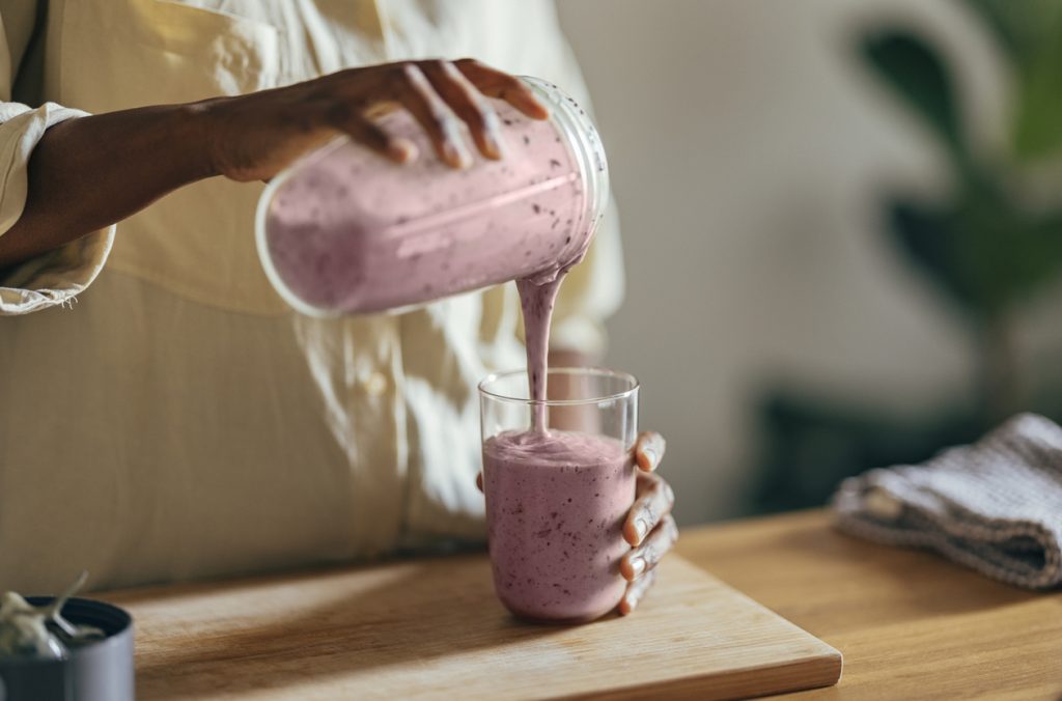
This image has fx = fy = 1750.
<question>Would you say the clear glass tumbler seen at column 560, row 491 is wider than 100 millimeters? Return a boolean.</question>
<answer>false</answer>
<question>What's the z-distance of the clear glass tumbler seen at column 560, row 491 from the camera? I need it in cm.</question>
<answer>about 83.4 centimeters</answer>
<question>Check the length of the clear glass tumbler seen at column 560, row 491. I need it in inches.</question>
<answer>about 4.8 inches</answer>
